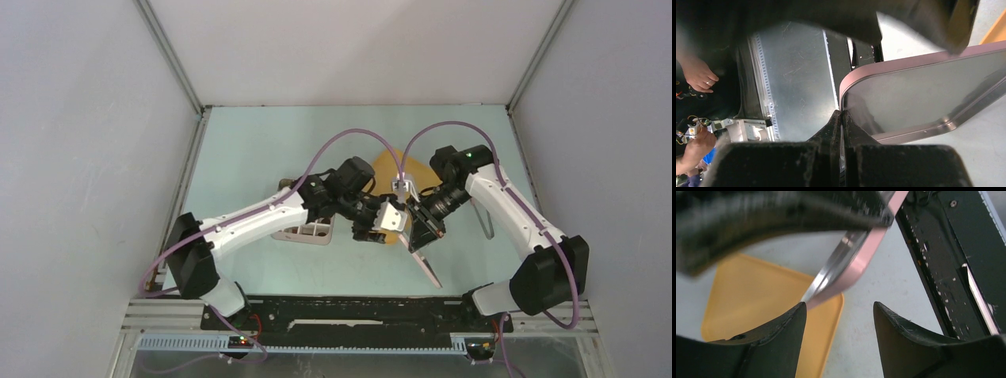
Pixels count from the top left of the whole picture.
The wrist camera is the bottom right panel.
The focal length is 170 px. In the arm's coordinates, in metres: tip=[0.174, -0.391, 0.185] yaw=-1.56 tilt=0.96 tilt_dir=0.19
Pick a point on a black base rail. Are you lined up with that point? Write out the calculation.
Black base rail: at (944, 265)
Going straight down, the gripper lands at: (863, 298)
Offset right in the picture ≈ 0.142 m
Offset up in the picture ≈ 0.059 m
Picture right, in the arm's axes = (cos(yaw), sin(yaw)) = (cos(-1.56), sin(-1.56)) = (0.011, -1.000)
Picture up, in the arm's axes = (-sin(yaw), cos(yaw)) = (1.000, 0.011)
Move = offset right × picture right + offset up × picture up = 0.142 × (0.011, -1.000) + 0.059 × (1.000, 0.011) = (0.061, -0.141) m
Goal = tip + move = (0.174, -0.391) + (0.061, -0.141) = (0.235, -0.532) m
Distance to move = √(0.061² + (-0.141)²) = 0.154 m
Lined up (within 0.02 m)? 0.154 ≥ 0.02, so no
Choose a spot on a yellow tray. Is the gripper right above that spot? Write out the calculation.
Yellow tray: at (754, 296)
Going straight down, the gripper lands at: (863, 298)
Offset right in the picture ≈ -0.240 m
Offset up in the picture ≈ 0.003 m
Picture right, in the arm's axes = (cos(yaw), sin(yaw)) = (cos(-1.56), sin(-1.56)) = (0.011, -1.000)
Picture up, in the arm's axes = (-sin(yaw), cos(yaw)) = (1.000, 0.011)
Move = offset right × picture right + offset up × picture up = -0.240 × (0.011, -1.000) + 0.003 × (1.000, 0.011) = (0.000, 0.240) m
Goal = tip + move = (0.174, -0.391) + (0.000, 0.240) = (0.174, -0.151) m
Distance to move = √(0.000² + 0.240²) = 0.240 m
Lined up (within 0.02 m)? 0.240 ≥ 0.02, so no
